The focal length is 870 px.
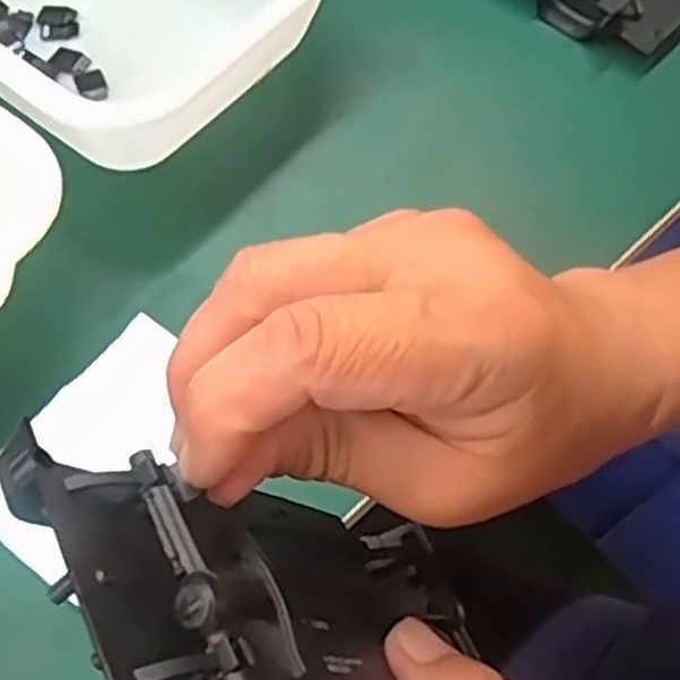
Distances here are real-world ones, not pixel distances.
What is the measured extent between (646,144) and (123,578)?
36.3 cm

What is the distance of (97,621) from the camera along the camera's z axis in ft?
0.466

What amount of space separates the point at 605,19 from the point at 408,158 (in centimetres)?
12.6

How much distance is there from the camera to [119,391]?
1.073 ft

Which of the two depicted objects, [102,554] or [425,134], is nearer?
[102,554]

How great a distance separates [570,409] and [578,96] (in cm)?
28.4

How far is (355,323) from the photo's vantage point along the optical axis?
172 millimetres

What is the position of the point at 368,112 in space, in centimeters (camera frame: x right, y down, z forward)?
(1.3, -10.7, 42.1)

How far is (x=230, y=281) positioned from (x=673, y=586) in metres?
0.819

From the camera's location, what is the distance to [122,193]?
373mm

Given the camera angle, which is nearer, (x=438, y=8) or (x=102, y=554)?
(x=102, y=554)

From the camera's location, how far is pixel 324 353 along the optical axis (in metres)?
0.170

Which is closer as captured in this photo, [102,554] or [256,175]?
[102,554]

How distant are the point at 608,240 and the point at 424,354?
0.277 meters

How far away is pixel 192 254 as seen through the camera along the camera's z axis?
36.7cm

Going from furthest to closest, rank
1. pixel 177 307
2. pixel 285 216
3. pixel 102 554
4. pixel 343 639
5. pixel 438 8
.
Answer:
pixel 438 8 > pixel 285 216 > pixel 177 307 > pixel 343 639 > pixel 102 554

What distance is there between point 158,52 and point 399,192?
13.5 cm

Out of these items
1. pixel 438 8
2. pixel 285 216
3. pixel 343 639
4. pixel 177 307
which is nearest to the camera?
pixel 343 639

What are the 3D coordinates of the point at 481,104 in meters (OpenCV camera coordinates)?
(0.066, -0.112, 0.431)

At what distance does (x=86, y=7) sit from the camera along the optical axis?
431 mm

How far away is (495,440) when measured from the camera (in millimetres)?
190

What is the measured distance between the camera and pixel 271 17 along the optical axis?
0.391 metres

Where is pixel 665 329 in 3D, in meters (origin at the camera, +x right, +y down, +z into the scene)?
(0.083, -0.002, 0.238)
